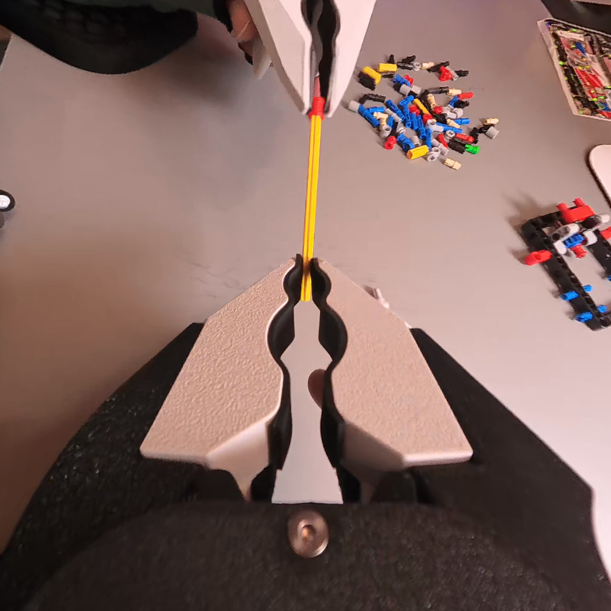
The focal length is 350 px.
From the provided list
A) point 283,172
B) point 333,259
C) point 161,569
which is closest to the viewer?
point 161,569

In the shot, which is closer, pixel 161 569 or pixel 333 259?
pixel 161 569

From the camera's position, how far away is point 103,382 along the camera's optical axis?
17.9 centimetres

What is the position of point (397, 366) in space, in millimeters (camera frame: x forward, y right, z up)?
(83, 22, -14)

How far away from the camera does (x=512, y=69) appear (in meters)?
0.345

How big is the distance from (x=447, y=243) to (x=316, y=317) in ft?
0.373

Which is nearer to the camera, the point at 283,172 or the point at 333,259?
the point at 333,259

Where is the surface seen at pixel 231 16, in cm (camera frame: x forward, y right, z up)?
(16.9, -3.7, 14.7)

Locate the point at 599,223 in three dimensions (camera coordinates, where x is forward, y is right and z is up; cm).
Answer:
(23.8, 20.8, 5.9)

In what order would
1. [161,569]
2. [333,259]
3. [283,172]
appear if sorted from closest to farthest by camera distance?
[161,569], [333,259], [283,172]

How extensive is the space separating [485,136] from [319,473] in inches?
11.96

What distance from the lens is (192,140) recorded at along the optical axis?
0.249m

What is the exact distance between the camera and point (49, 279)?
19.5 centimetres

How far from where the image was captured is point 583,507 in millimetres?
184

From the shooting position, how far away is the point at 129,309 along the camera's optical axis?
0.195 m

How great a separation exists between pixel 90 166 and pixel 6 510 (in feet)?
0.642

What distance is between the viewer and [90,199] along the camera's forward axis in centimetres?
21.8

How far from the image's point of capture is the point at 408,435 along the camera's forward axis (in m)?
0.068

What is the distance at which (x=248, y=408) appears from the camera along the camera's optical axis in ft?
0.240

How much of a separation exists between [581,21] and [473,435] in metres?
0.597

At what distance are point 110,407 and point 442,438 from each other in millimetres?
68

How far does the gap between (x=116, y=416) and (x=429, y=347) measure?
73mm
